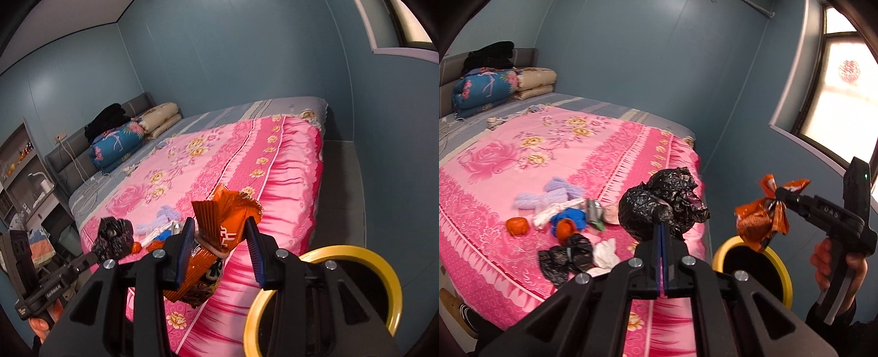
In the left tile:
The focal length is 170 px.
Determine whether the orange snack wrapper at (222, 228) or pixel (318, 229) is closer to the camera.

The orange snack wrapper at (222, 228)

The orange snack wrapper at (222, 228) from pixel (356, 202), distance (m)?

Approx. 1.104 m

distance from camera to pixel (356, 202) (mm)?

Approx. 808 mm

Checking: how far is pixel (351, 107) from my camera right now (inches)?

Approx. 42.6 in

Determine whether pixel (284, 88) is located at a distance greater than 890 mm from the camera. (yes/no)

Yes

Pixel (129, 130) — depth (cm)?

Approx. 154.8 cm

